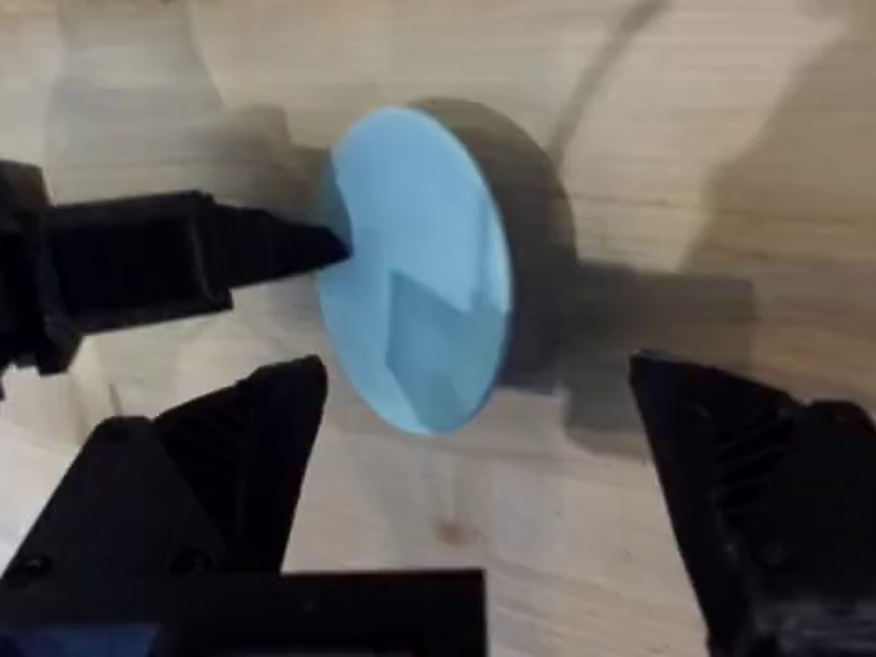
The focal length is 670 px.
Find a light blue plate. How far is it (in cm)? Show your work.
Position in the image: (415, 300)
Edge pixels: (403, 111), (425, 433)
Size in the image = sqrt((425 - 403)^2 + (433 - 111)^2) = 323 px
Real size: about 11.5 cm
Depth = focal length * real size / size in the image = 670 * 11.5 / 323 = 23.9 cm
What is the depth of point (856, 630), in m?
0.104
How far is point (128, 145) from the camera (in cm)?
30.7
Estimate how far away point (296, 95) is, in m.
0.264
